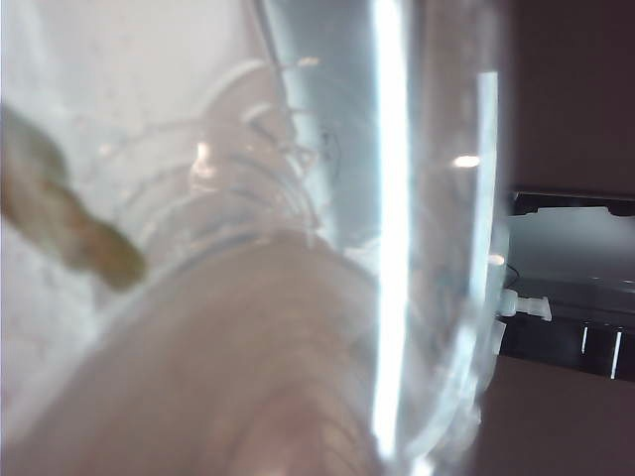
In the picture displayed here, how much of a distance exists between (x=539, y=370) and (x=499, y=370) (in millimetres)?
45

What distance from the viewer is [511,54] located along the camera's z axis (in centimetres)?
48.1

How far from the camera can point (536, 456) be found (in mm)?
562

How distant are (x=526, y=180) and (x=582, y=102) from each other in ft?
0.30

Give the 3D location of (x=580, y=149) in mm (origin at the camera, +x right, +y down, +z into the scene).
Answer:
(264, -89, 464)

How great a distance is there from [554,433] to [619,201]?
0.28 metres

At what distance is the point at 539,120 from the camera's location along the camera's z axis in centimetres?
47.9

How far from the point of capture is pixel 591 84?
449 mm

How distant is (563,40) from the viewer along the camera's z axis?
454 mm

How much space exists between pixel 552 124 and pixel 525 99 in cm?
3.8

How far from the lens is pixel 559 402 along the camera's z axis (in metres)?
0.53

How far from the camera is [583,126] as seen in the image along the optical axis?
459 millimetres

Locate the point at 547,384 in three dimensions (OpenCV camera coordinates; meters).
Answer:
(0.262, 0.173, 0.531)

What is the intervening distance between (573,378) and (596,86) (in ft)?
1.04

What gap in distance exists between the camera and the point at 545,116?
47.5cm

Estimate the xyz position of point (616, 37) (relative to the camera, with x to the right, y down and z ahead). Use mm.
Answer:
(281, -191, 431)

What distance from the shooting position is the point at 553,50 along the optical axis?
0.46 meters
